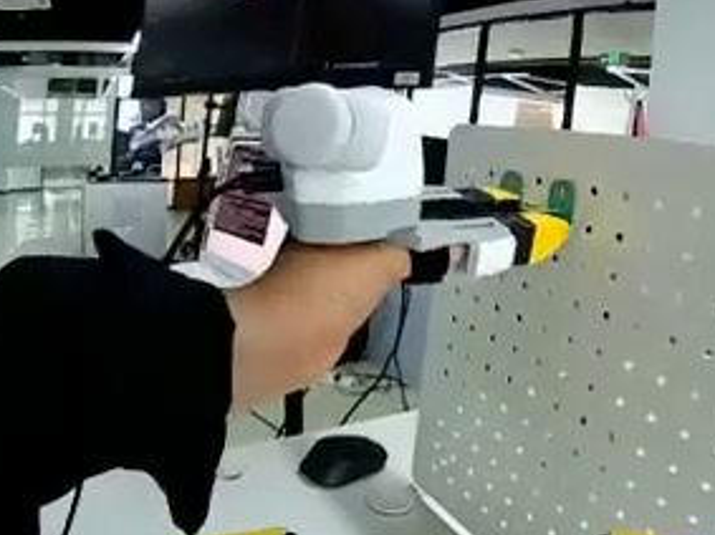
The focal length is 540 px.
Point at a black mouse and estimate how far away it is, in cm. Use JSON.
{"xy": [342, 460], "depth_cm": 55.0}
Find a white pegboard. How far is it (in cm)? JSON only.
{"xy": [696, 354], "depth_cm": 28.1}
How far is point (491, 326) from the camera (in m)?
0.42
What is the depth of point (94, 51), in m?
4.72
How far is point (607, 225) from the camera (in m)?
0.33
